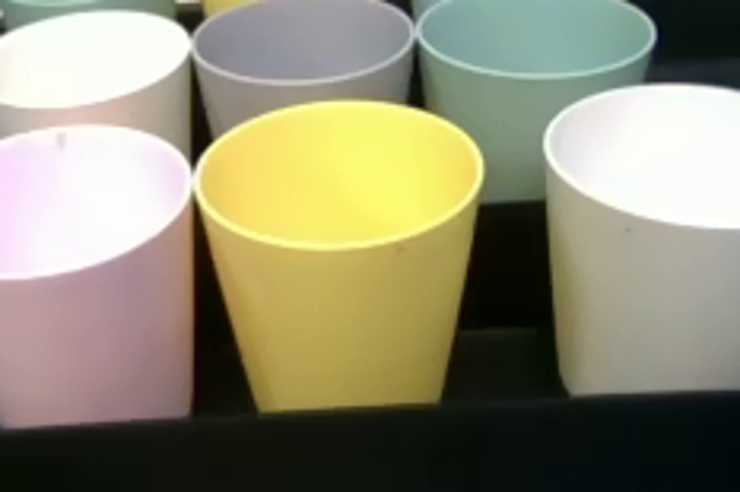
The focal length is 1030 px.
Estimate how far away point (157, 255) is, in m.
0.27
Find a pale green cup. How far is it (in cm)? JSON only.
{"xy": [531, 46], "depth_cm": 39.2}
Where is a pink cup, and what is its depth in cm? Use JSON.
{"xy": [46, 223], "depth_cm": 31.5}
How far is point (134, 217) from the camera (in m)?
0.31
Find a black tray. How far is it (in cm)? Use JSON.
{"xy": [519, 442], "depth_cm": 27.9}
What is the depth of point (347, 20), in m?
0.38
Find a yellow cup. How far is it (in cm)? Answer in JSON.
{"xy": [335, 179], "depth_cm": 32.3}
